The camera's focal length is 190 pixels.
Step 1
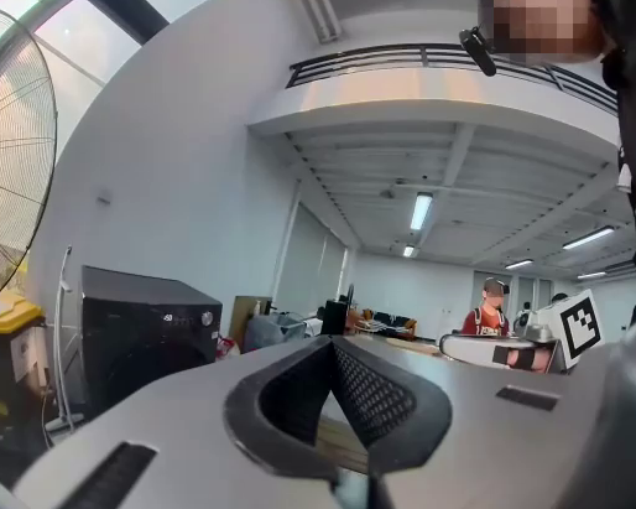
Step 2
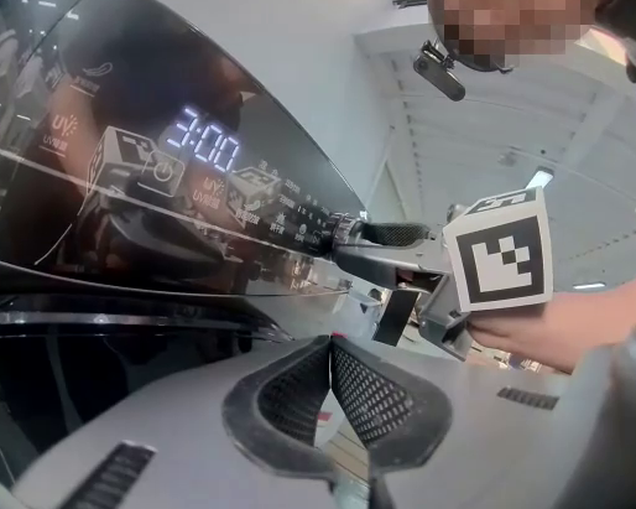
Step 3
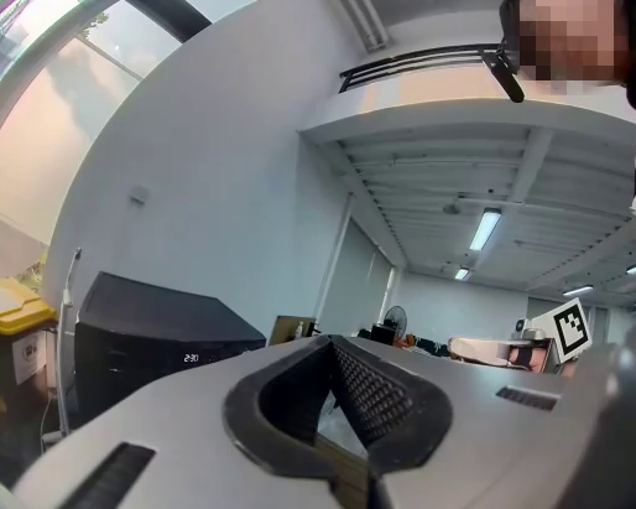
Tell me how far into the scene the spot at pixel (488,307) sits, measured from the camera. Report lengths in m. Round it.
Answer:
4.2
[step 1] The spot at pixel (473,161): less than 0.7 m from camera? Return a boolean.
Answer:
False
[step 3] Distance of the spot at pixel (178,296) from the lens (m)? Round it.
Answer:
0.8
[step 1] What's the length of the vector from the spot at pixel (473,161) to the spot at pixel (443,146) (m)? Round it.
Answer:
0.4
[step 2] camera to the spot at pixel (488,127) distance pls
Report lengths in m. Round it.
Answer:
1.3
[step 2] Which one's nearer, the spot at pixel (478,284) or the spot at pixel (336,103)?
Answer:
spot at pixel (478,284)
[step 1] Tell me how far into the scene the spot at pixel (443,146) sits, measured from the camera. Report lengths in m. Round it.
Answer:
1.6
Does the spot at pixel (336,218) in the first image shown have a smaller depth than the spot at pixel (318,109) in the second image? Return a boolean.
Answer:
False
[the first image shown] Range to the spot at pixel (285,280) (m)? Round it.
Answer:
3.1
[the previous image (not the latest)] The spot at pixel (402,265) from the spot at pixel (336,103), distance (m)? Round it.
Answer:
1.5
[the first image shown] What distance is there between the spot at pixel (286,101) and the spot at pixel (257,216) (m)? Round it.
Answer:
1.2
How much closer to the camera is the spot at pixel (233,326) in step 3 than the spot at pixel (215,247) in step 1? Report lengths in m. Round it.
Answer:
0.9
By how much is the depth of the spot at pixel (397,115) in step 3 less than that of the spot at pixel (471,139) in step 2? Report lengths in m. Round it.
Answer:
0.5
